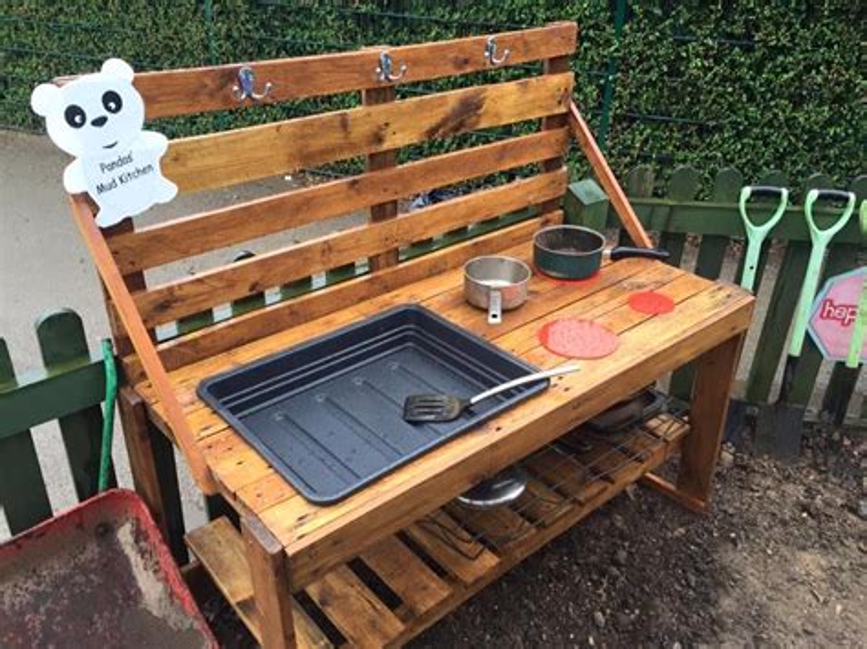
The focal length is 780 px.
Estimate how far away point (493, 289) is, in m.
2.447
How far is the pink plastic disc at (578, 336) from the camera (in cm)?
228.9
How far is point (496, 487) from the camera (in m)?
2.469
